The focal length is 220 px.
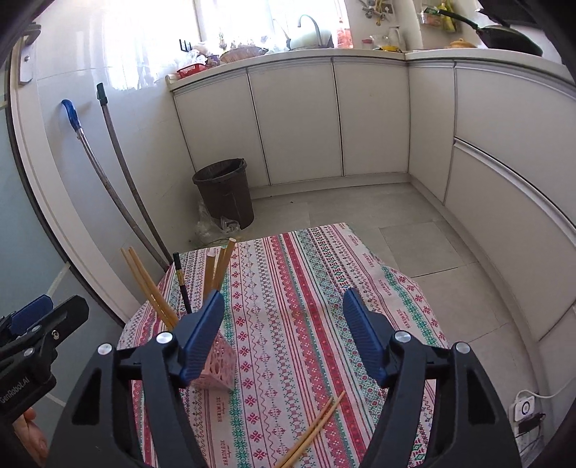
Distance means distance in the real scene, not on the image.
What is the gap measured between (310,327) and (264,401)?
0.140 meters

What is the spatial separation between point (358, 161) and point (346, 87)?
15.87 inches

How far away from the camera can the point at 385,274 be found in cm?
38.5

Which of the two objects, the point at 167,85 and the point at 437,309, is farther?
the point at 167,85

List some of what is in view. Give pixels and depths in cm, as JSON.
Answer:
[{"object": "patterned tablecloth", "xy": [306, 288], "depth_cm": 39.1}]

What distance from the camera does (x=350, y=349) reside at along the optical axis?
0.291 m

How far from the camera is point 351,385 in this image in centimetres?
24.5

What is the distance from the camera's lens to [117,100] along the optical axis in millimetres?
493

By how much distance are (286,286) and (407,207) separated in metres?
0.891

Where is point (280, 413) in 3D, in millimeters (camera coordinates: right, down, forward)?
(-5, 235, 229)

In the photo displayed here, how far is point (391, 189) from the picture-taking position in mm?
1139

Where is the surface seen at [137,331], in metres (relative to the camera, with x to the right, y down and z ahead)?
(-0.306, 0.196, 0.360)

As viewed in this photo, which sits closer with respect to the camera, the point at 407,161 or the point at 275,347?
the point at 275,347

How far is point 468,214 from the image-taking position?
0.638 meters

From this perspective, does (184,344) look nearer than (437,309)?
Yes

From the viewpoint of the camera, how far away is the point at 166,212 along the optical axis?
2.760 ft

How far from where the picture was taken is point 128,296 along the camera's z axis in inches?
17.26

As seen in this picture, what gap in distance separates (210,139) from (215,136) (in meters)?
0.030
